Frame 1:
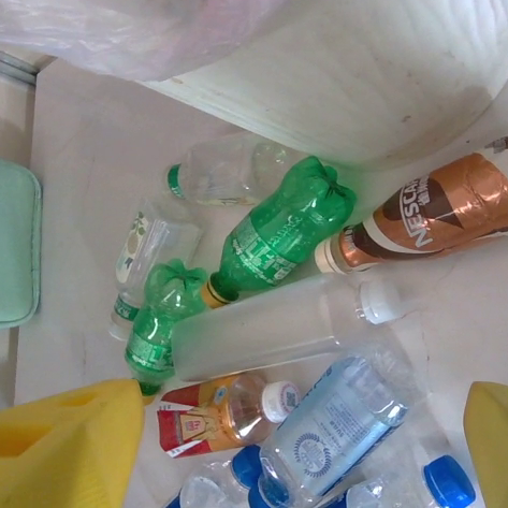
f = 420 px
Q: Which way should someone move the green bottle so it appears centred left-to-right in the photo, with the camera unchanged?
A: right
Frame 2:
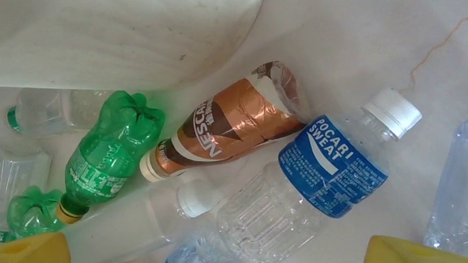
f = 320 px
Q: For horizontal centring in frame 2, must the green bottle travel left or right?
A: right
